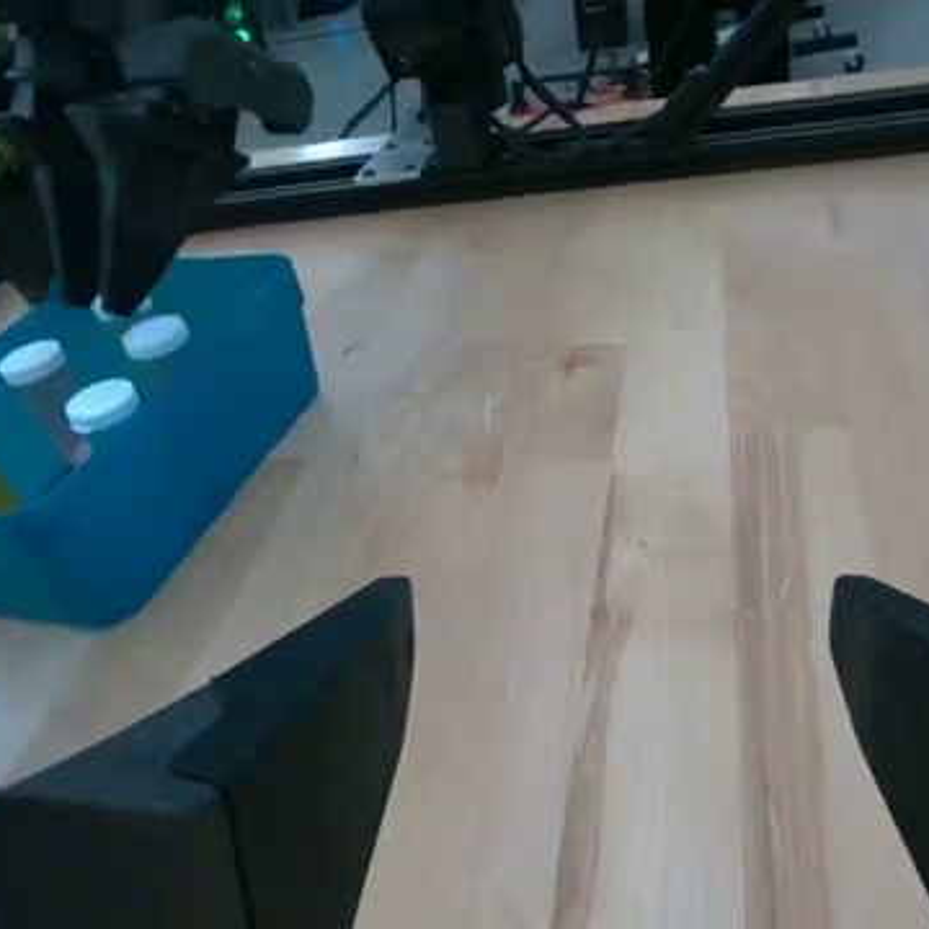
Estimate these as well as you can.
tool tip to the white cap at column 99, row 409 along axis: 8 inches
distance from fingertips to the blue bin at column 65, row 563: 10 inches
the white cap at column 99, row 409 L-R distance from jaws: left: 7 inches
